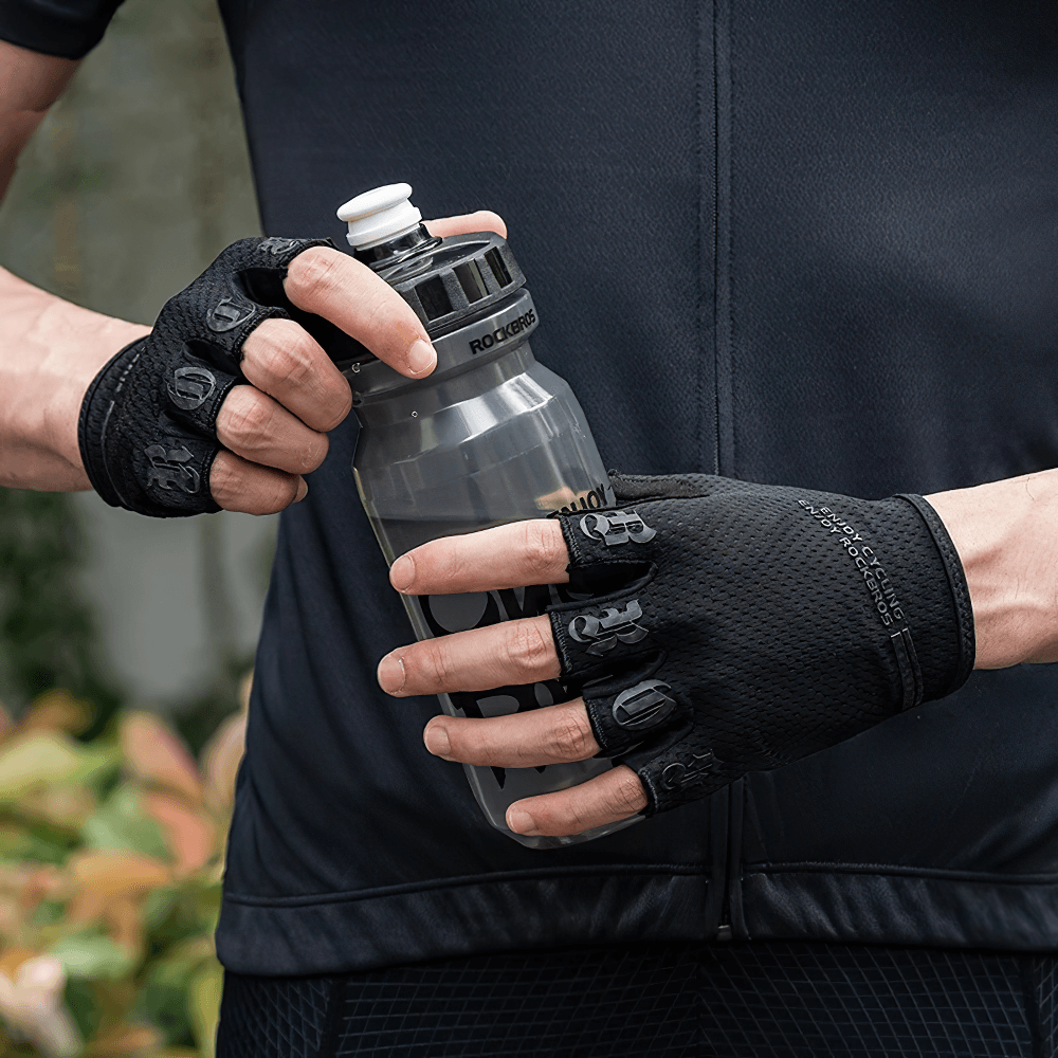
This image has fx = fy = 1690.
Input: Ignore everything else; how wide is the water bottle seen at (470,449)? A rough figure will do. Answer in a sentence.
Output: I'd put it at 8 centimeters.
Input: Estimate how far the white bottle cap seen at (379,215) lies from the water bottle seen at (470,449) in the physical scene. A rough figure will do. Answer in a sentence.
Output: They're about 8 centimeters apart.
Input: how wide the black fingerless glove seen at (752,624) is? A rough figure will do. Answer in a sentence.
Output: I'd estimate 9 centimeters.
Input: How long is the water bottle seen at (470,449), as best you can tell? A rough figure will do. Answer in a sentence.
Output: It comes to about 21 centimeters.
